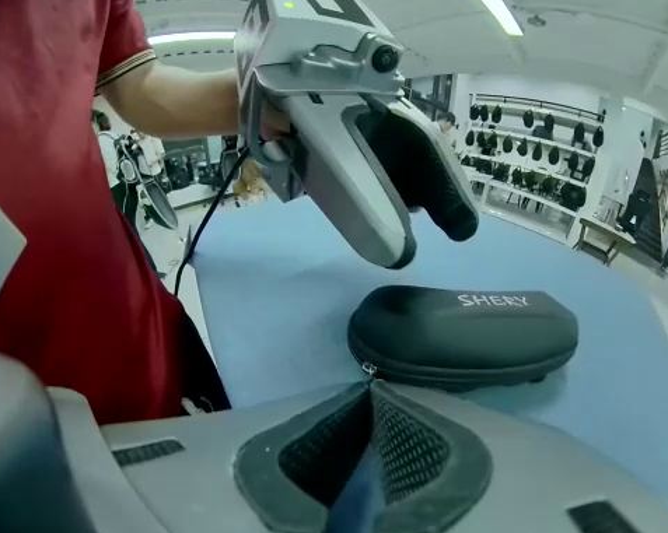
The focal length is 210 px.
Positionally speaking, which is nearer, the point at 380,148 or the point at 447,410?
the point at 447,410

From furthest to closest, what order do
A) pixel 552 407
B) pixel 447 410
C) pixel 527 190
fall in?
pixel 527 190, pixel 552 407, pixel 447 410

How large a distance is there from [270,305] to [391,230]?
0.15 metres

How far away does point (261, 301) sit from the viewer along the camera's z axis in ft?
0.67

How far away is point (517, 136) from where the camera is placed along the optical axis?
2.04 meters

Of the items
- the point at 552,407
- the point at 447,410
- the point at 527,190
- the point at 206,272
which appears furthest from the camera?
the point at 527,190

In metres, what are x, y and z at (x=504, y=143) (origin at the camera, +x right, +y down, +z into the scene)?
(2.391, -1.875, 2.225)

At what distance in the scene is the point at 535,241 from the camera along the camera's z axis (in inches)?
13.07

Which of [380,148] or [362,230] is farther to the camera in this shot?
[380,148]

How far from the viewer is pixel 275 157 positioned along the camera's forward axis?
128mm

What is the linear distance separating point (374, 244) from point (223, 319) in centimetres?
17.0

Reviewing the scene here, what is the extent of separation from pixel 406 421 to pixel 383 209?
8.4cm

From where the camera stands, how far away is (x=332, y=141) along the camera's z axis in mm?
82

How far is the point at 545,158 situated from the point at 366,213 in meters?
3.59

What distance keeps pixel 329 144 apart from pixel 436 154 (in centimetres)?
7.2

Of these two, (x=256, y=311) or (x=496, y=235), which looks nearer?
(x=256, y=311)

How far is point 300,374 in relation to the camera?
13.5 cm

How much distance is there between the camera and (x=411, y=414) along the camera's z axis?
0.07m

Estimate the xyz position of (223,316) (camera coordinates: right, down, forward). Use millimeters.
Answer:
(-105, 46, 190)

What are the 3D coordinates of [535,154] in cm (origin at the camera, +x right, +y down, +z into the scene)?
(267.2, -162.8, 191.5)

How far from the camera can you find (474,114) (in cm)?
241.9

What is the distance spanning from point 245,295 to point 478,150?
12.462 ft

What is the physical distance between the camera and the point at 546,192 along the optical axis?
1.96 meters
